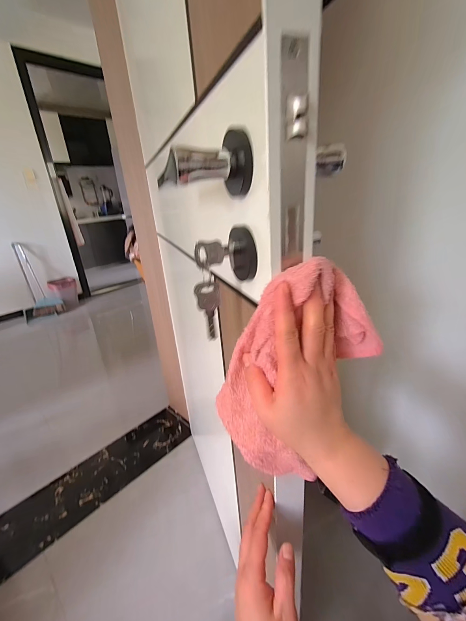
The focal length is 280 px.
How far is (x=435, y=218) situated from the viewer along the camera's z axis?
537 millimetres

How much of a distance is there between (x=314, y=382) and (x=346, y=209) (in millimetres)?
577

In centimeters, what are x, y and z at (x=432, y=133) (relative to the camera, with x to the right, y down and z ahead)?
(34.3, -30.3, 47.4)

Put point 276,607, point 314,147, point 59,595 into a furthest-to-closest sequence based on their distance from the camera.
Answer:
1. point 59,595
2. point 276,607
3. point 314,147

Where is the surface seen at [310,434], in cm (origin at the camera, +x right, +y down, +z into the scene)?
(6.9, 11.1, 24.6)

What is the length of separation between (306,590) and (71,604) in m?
0.656

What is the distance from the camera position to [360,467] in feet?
0.794

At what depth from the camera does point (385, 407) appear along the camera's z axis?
29.36 inches

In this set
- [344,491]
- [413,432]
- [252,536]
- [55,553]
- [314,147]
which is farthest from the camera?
[55,553]

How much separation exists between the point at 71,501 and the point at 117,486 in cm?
16.4

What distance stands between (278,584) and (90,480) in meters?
1.110

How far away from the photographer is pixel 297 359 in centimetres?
24.4

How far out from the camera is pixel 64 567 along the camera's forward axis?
0.862 metres

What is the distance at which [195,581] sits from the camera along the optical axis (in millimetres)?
798

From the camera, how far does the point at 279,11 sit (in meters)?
0.172

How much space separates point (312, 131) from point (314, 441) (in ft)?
0.834

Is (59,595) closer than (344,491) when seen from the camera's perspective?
No

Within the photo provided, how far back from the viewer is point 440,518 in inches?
9.24

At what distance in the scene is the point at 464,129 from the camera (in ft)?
1.407

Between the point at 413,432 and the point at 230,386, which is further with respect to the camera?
the point at 413,432

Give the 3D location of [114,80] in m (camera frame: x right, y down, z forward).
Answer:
(-0.390, -0.762, 0.913)

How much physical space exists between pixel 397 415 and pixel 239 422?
2.073ft

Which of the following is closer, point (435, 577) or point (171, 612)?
point (435, 577)
